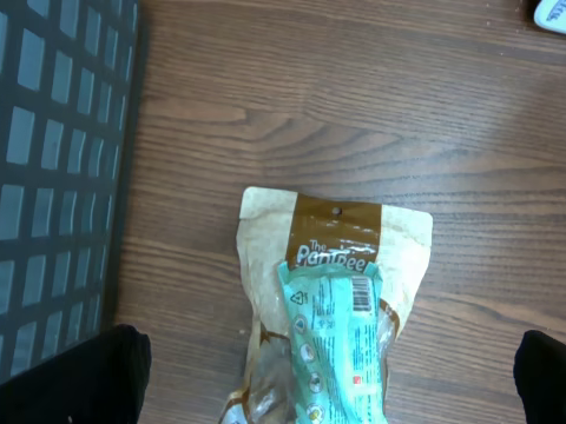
**Question:** Quick check: is the black barcode near 362,282 on the right side of the gripper? Yes or no?
**Answer:** Yes.

**Question:** What camera-frame translation would place the teal packet near 330,292 exactly where the black barcode near 362,282 is (left/right, up/down, forward/back)? In millimeters, please. Count right and down and forward as positive.
**Answer:** 23, -6, 9

